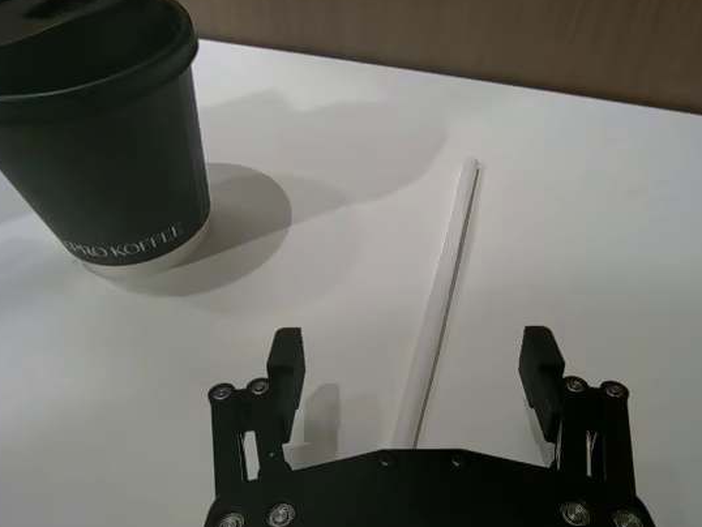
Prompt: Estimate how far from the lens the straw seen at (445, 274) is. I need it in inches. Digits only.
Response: 9.3

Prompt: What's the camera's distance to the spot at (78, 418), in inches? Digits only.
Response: 7.5

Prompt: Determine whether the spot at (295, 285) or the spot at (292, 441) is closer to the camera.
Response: spot at (292, 441)

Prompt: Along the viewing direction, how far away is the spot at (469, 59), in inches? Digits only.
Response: 13.5

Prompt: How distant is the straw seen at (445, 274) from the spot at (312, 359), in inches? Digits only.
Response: 2.9

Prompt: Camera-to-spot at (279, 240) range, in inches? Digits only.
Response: 10.0

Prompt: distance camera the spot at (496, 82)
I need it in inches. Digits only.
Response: 13.8

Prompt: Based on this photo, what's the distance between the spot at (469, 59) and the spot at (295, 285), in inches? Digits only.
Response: 8.3

